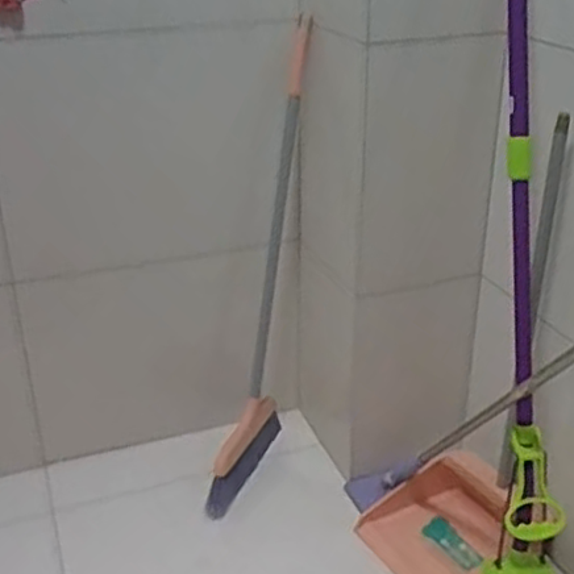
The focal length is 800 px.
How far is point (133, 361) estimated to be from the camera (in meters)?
1.717

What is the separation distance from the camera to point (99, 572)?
1420mm

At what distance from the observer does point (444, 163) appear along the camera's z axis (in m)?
1.386

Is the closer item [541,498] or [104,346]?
[541,498]

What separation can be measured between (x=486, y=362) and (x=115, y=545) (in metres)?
0.768

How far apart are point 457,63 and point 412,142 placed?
0.480ft

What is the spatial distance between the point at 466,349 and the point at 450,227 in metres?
0.245

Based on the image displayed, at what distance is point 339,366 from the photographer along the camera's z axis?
151.3 centimetres

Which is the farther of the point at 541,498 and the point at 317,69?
the point at 317,69

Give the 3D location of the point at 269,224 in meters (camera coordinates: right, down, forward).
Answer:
(-0.034, -0.119, 1.518)

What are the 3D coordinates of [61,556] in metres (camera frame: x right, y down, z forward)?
(-0.410, 0.488, 1.448)

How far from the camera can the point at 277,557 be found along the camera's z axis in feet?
4.620

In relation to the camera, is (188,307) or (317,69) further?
(188,307)

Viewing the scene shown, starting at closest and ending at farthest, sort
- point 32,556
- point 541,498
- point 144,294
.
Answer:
point 541,498 → point 32,556 → point 144,294

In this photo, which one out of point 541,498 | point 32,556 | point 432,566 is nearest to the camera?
point 541,498

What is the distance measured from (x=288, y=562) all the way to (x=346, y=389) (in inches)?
12.87

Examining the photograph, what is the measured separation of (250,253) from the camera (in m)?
1.556

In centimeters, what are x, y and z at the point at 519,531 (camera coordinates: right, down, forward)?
(32.8, 34.5, 114.3)

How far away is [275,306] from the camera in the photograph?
1.591 metres

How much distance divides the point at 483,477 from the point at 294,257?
0.549 m

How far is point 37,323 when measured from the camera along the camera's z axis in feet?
5.442

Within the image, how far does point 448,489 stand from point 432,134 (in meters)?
0.660

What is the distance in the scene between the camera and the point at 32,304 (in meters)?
1.631
